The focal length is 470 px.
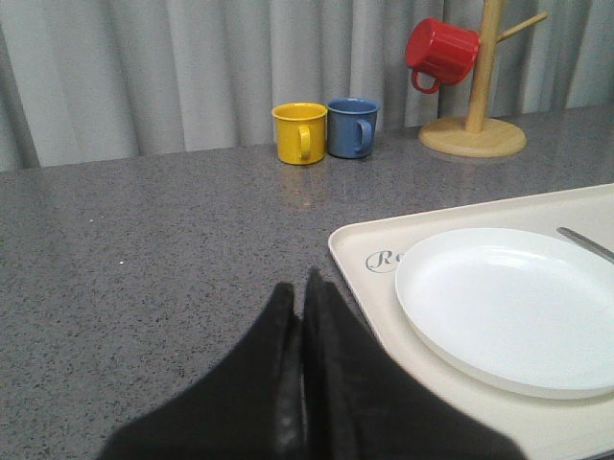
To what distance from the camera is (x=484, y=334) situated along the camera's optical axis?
13.51 inches

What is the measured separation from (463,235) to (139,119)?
48.5 cm

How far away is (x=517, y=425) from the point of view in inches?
11.04

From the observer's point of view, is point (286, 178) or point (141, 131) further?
point (141, 131)

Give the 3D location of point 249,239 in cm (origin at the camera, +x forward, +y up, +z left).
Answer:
(47.9, -3.1, 5.9)

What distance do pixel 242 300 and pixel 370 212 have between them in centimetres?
19.5

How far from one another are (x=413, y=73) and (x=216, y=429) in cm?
64.6

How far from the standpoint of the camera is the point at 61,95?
62.9cm

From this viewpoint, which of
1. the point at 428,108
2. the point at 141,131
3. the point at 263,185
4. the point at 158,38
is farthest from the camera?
the point at 428,108

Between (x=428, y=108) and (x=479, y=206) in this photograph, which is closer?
(x=479, y=206)

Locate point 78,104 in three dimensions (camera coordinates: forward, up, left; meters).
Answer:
(0.639, 0.140, 0.310)

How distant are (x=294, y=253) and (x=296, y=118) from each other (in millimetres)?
277

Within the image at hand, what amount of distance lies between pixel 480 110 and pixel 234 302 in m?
0.485

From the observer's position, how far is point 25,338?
35.9 cm

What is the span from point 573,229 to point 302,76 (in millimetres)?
417

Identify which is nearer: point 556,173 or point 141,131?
point 556,173

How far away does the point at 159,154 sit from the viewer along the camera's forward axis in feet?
2.295

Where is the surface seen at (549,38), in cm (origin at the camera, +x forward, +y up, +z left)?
(76.5, 27.4, -38.9)

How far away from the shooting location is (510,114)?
2.708 ft

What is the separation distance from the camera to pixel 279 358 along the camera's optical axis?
8.2 cm

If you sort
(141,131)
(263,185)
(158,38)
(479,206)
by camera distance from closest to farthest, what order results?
(479,206) < (263,185) < (158,38) < (141,131)

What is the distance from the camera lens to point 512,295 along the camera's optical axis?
0.381m

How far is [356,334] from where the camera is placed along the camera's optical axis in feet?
0.302
